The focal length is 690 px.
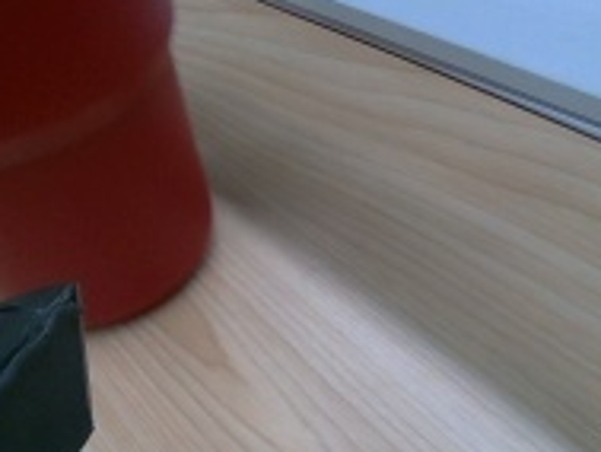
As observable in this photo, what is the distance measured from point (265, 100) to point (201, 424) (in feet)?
0.46

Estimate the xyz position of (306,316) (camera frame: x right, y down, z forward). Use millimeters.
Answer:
(2, 25, 188)

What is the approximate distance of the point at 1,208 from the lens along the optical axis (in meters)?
0.16

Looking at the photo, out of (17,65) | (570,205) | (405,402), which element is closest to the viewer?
(17,65)

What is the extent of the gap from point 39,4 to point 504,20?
0.577 feet

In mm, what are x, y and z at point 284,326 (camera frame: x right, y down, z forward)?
(-4, 27, 187)

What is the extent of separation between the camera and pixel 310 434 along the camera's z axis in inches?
6.38

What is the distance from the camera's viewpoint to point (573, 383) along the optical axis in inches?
6.39

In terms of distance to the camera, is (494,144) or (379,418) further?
(494,144)

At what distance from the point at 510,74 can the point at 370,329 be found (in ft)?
0.36

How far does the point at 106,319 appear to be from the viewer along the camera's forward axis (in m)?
0.19

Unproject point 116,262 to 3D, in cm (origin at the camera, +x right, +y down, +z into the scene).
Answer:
(-4.8, 1.0, 18.0)

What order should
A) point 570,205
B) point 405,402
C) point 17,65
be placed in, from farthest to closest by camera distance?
point 570,205
point 405,402
point 17,65

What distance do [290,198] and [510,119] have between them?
80 millimetres

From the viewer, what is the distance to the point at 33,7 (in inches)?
5.20

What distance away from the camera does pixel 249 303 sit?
0.20 m

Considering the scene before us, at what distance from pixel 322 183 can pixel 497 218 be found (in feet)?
0.19

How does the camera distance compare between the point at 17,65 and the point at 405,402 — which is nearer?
the point at 17,65

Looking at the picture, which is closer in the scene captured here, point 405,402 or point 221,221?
point 405,402

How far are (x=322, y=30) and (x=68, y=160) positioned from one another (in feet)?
0.56

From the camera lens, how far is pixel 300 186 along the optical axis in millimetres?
229

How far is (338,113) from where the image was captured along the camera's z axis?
0.26 m

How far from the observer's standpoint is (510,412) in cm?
15.9
